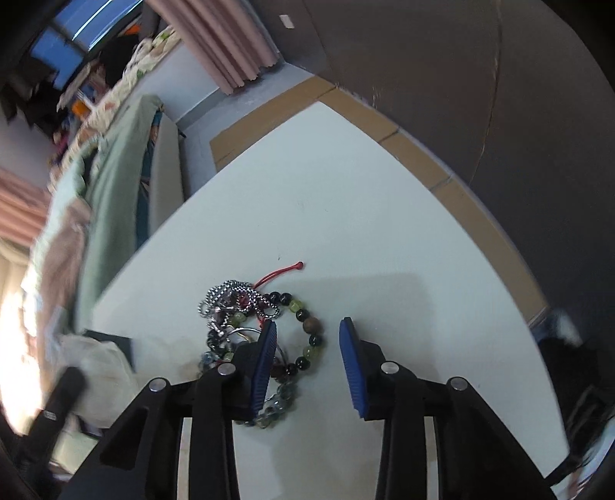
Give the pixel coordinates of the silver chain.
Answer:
(238, 294)

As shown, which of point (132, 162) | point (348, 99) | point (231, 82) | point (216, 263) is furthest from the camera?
point (231, 82)

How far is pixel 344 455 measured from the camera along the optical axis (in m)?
0.10

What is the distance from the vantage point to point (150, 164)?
0.72 m

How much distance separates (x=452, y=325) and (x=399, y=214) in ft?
0.23

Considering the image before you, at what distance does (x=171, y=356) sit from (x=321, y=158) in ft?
0.68

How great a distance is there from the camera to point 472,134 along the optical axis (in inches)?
15.45

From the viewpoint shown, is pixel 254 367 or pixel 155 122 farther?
pixel 155 122

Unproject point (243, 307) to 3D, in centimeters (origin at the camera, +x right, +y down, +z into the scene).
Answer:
(-4.2, 2.9, 15.1)

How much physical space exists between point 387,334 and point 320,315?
40 millimetres

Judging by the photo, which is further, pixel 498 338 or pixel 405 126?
pixel 405 126

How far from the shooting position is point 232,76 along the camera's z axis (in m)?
1.04

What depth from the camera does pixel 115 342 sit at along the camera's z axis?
0.17m

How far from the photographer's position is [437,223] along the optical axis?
0.12m

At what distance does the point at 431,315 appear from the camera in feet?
0.36

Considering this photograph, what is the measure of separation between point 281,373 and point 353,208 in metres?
0.11

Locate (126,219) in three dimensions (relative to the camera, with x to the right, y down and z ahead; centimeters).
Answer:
(-45.6, -11.0, 45.9)

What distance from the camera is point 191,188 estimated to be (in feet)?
3.29
